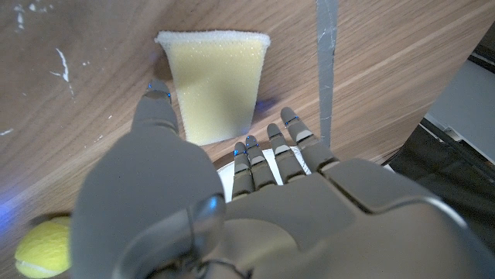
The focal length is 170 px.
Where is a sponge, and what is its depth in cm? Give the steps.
Pixel: (214, 87)
Opposite edges: (212, 31), (214, 143)
Size in pixels = sqrt((214 - 212)^2 + (143 - 31)^2) = 112 px
True size ≈ 10.7 cm
Distance from the camera = focal length * true size / size in pixels = 170 * 10.7 / 112 = 16.2 cm
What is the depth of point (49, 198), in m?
0.210
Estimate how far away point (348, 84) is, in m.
0.226
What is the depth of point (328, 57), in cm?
18.4
